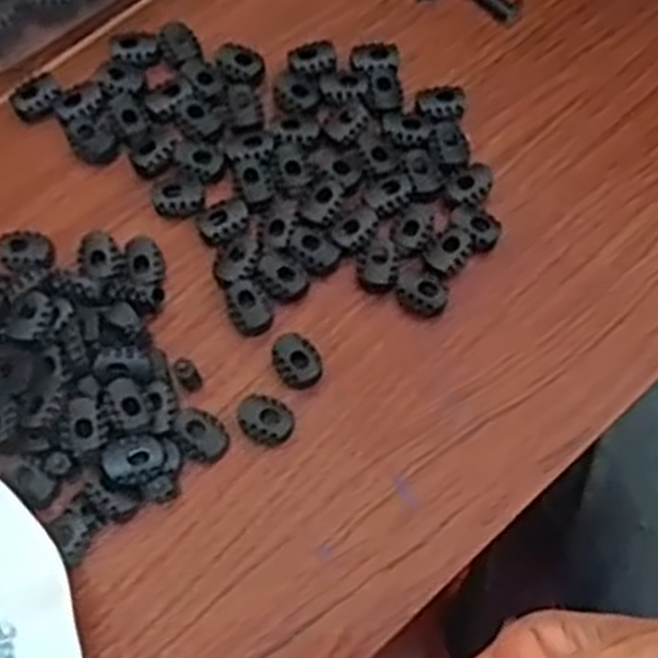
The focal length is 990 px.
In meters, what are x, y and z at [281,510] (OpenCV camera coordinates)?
(-0.018, 0.070, 0.378)

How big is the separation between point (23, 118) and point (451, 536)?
0.258 meters

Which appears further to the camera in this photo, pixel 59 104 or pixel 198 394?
pixel 59 104

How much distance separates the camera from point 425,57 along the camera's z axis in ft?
1.510

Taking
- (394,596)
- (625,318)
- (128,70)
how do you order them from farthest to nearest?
1. (128,70)
2. (625,318)
3. (394,596)

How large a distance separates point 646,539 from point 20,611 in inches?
11.92

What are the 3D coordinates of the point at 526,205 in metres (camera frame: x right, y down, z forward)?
(0.086, -0.053, 0.430)

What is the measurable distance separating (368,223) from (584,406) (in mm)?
117

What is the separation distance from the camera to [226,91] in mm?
445

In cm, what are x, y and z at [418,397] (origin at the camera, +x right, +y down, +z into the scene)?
(3.6, 2.8, 39.6)

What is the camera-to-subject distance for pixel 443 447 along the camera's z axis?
386 mm

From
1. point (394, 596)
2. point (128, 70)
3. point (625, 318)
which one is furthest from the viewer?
point (128, 70)

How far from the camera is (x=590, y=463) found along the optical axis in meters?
0.508

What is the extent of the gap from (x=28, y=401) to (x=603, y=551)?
29.8 cm

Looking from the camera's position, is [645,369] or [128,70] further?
[128,70]

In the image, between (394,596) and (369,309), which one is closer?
(394,596)

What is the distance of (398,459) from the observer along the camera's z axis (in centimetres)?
38.5

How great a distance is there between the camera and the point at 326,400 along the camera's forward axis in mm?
395

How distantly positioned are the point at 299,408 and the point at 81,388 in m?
0.086

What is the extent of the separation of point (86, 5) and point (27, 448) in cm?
20.5

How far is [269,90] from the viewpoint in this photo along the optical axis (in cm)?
44.6

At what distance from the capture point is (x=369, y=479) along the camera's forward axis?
38.2 cm

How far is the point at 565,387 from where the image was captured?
395 mm
